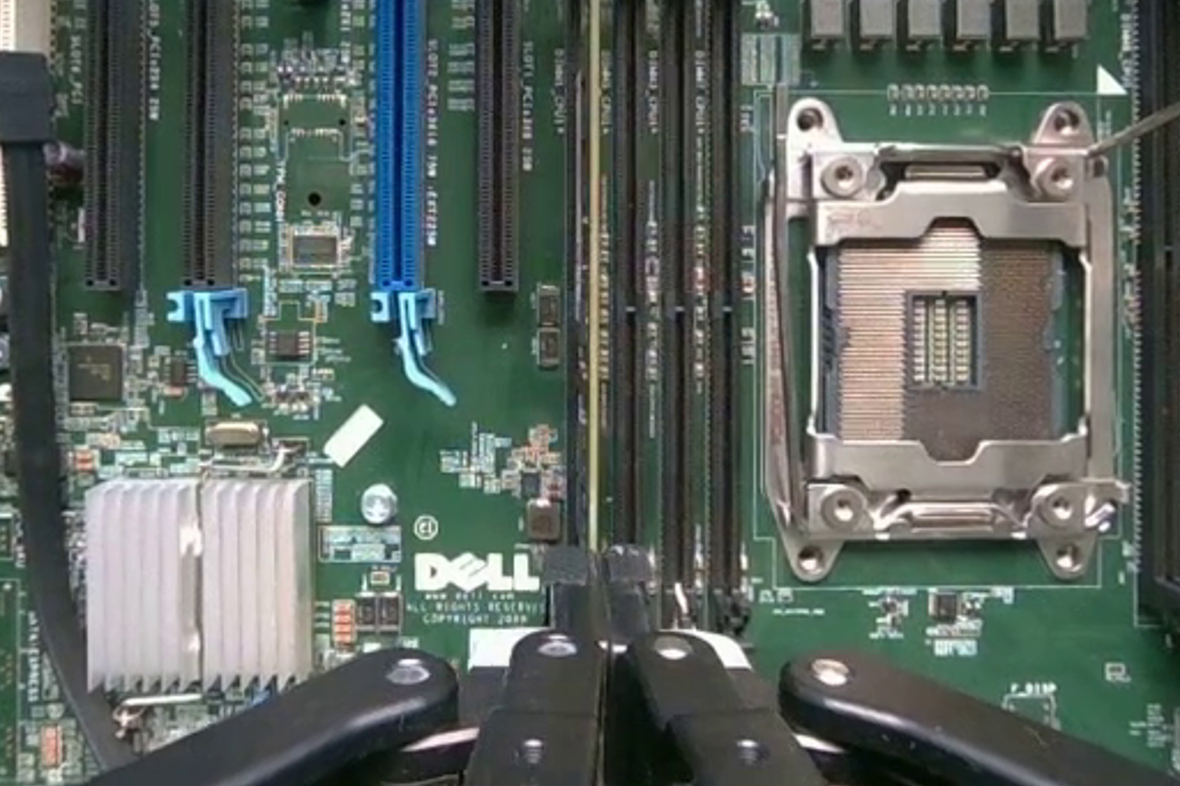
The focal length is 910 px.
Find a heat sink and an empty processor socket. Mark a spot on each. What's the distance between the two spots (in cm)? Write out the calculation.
Heat sink: at (190, 577), depth ≈ 18.7 cm
Empty processor socket: at (943, 333), depth ≈ 19.5 cm
Gap across the image ≈ 16.7 cm
Depth gap = 19.5 - 18.7 = 0.8 cm
Total distance = √(gap across the image² + depth gap²) = √(16.7² + 0.8²) = 16.7 cm
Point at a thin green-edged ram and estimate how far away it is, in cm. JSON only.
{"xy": [595, 229], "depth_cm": 19.0}
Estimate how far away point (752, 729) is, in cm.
8.8
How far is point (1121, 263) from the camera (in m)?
0.20
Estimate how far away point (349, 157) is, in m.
0.20
